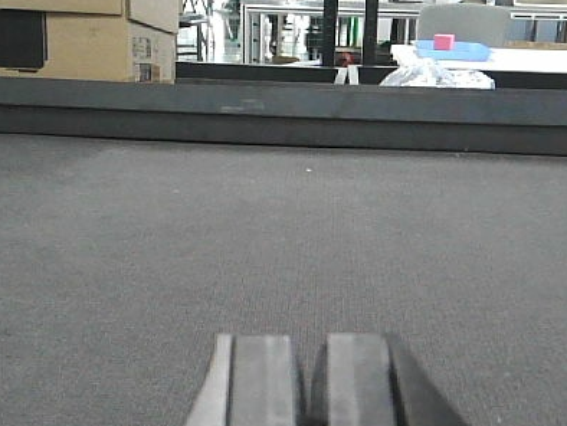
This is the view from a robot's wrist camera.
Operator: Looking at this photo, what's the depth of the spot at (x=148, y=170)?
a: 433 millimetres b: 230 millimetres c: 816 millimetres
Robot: c
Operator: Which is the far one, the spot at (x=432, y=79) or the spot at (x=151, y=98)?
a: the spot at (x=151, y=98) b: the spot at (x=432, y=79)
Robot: b
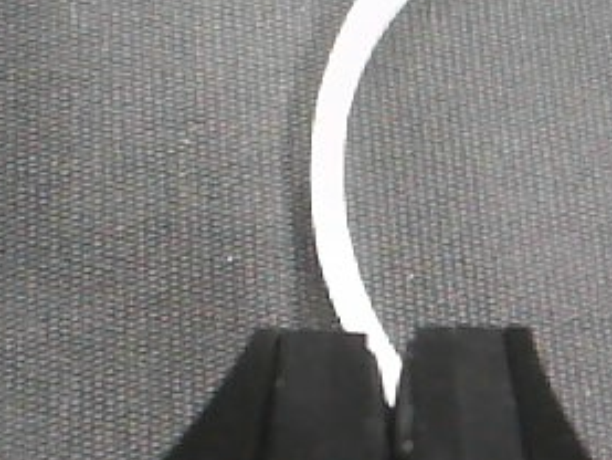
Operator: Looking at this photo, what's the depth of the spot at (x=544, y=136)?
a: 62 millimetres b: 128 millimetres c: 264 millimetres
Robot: c
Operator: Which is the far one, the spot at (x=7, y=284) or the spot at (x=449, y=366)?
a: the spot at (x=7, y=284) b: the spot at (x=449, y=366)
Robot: a
